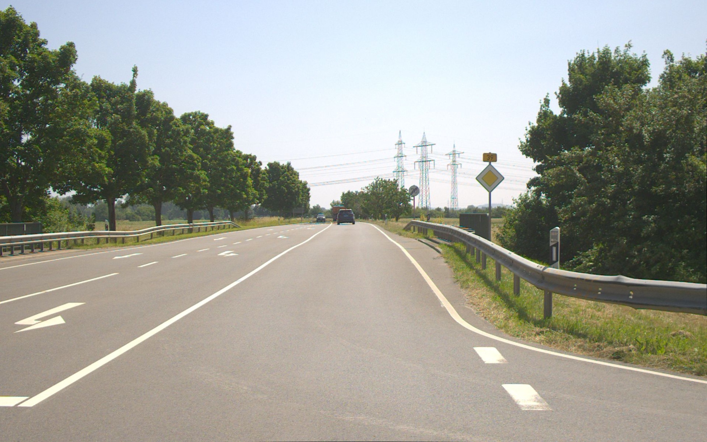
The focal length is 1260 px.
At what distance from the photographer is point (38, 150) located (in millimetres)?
50063

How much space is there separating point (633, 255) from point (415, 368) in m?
24.8

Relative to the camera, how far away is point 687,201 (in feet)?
120

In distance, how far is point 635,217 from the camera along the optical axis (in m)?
36.4

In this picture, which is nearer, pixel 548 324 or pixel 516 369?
pixel 516 369

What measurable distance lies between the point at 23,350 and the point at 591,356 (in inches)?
242

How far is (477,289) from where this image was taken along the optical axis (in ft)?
75.9

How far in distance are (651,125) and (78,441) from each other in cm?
3145

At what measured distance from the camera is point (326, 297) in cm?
2165

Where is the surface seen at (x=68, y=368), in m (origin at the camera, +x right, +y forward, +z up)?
(-2.73, 12.19, -1.46)

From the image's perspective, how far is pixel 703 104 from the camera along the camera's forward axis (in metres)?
37.0

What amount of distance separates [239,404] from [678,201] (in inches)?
1181

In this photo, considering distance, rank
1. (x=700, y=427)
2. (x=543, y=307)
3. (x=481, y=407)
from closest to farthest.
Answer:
1. (x=700, y=427)
2. (x=481, y=407)
3. (x=543, y=307)

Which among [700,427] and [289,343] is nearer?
[700,427]

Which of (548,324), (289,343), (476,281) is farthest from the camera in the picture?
(476,281)

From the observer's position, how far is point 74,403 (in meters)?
9.98

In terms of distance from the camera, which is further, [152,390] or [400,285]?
[400,285]

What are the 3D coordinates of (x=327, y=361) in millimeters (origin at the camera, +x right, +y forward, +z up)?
(-239, 13003, -1483)

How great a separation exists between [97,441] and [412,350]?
6.14 m

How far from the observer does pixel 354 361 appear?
42.3ft

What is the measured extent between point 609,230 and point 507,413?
3040 centimetres

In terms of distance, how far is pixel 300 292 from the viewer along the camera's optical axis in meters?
22.6

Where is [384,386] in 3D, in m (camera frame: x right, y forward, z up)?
(0.29, 11.21, -1.50)
